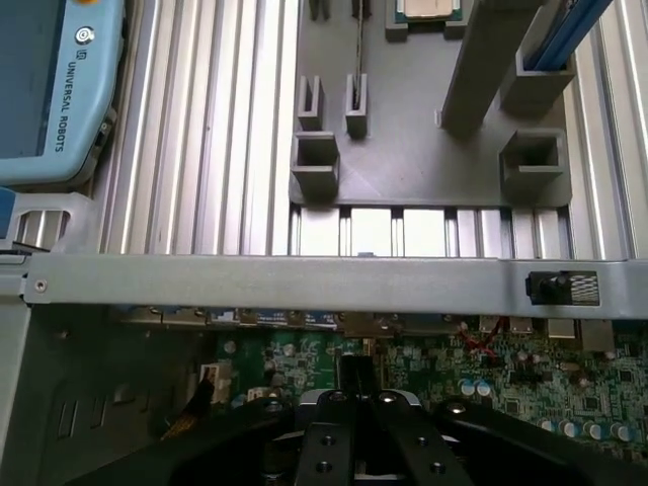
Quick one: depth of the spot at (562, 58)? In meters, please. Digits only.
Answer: 0.249
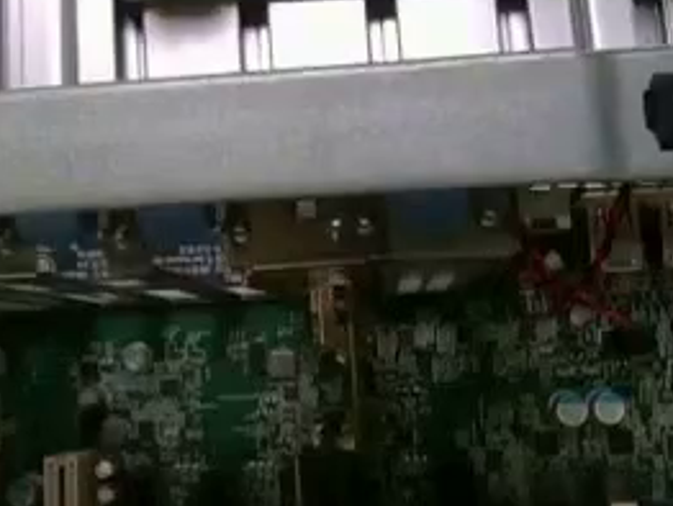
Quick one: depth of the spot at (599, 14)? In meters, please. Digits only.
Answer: 0.303
